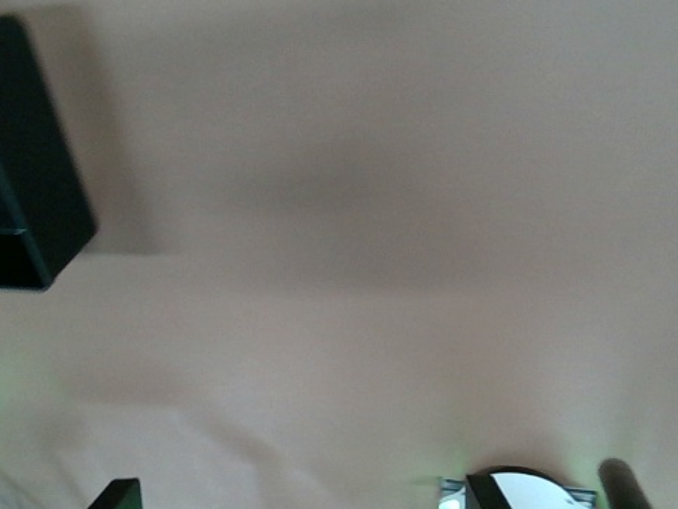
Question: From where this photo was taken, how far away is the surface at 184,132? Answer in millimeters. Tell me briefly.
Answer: The surface at 184,132 sits 522 millimeters from the camera.

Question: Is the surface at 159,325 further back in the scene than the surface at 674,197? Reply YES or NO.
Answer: YES

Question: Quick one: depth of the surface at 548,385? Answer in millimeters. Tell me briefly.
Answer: The depth of the surface at 548,385 is 580 millimeters.

